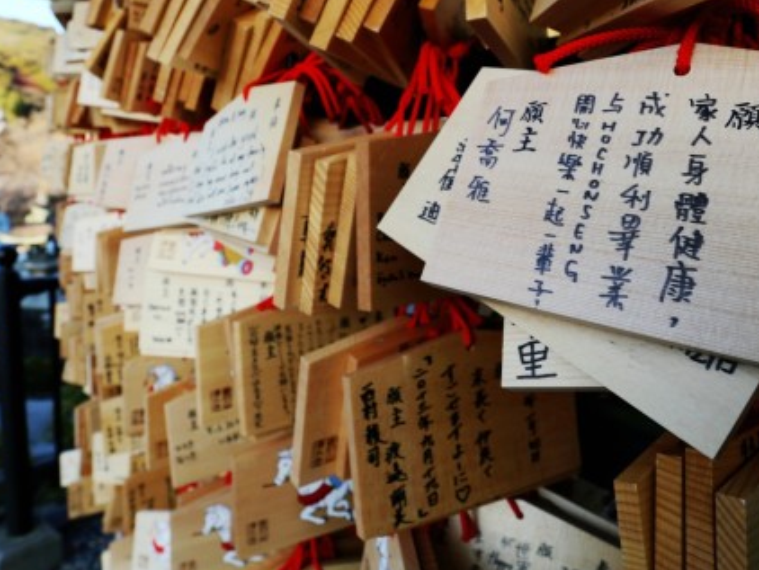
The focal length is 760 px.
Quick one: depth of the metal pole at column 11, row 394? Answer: About 276.0 cm.
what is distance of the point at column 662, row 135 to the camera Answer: About 66.8 cm.
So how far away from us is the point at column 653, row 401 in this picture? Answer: About 63.8 cm.
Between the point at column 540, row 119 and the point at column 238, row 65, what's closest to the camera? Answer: The point at column 540, row 119.
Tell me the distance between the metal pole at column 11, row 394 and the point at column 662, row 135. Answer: About 275.7 cm.
